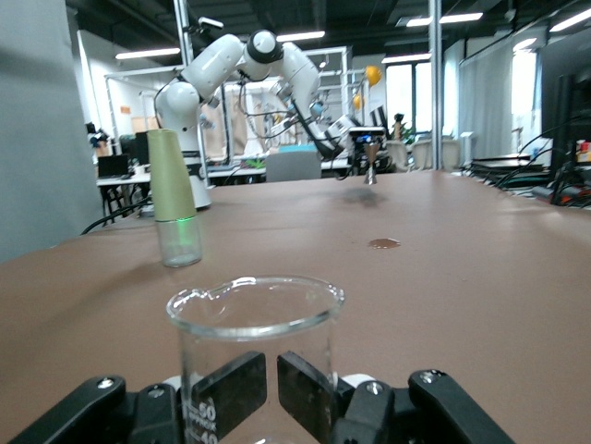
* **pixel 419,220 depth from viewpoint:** 0.825 meters.
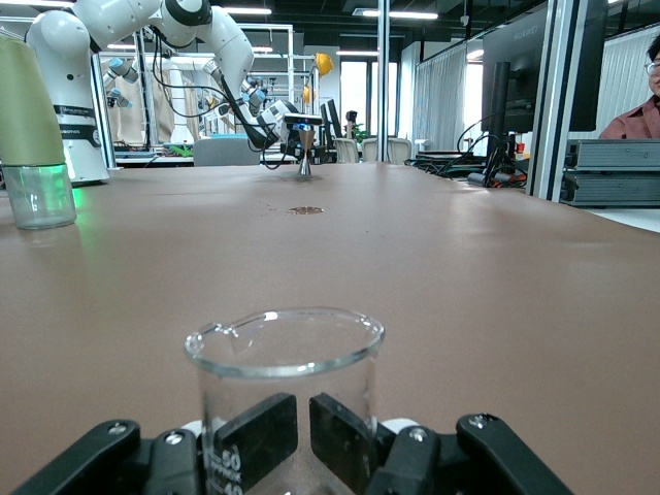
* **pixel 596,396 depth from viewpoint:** 0.187 meters.
